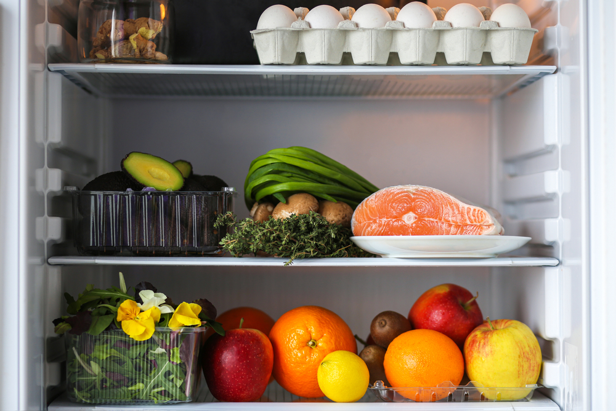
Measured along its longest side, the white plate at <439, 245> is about 17.4 cm.
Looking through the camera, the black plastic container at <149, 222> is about 67.5 cm away.
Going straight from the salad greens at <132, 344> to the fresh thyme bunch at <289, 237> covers 18.9 cm.
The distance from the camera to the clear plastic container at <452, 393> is 66.8 cm.
